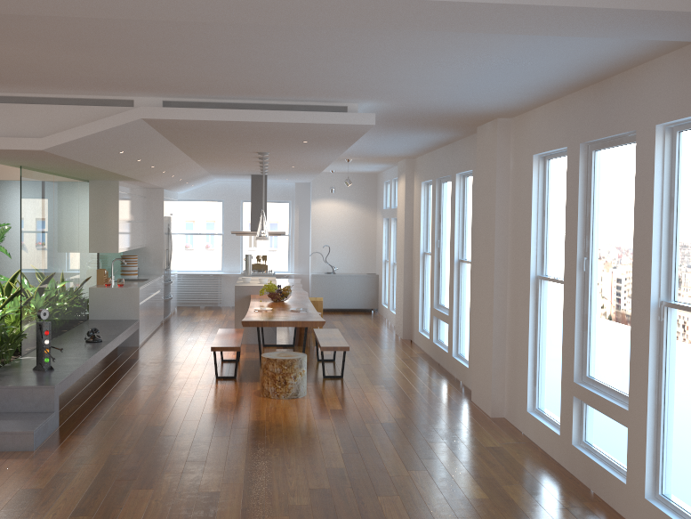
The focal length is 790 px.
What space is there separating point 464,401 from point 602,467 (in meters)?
2.74

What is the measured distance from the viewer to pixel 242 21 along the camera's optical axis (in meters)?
3.42

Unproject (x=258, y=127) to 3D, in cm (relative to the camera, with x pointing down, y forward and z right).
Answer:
(-109, 651, -72)

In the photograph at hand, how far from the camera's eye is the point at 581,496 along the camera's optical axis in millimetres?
5145

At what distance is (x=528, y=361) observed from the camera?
6.55m

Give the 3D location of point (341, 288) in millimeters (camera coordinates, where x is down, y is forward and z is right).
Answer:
(567, 15270, -68)

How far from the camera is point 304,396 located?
7933 millimetres

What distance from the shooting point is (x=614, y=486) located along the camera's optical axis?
4.93m

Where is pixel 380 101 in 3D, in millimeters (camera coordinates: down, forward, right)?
(-1239, 6191, 273)

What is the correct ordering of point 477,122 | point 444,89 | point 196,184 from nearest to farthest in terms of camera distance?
1. point 444,89
2. point 477,122
3. point 196,184

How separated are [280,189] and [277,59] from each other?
1144 centimetres

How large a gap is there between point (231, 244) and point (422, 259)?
5856 millimetres

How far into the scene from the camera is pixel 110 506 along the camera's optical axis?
15.9 feet

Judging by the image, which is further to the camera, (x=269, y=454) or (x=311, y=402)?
(x=311, y=402)

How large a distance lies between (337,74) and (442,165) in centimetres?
494

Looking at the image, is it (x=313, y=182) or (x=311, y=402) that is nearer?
(x=311, y=402)

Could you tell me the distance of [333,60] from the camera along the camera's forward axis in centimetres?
460

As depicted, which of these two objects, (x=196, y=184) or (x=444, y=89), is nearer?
(x=444, y=89)

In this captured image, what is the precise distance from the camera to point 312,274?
15.2 metres

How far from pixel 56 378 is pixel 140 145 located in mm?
2244

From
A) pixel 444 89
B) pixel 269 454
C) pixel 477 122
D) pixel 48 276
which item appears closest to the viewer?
pixel 444 89

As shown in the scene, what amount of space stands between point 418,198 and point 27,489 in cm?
738

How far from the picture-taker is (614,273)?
5120mm
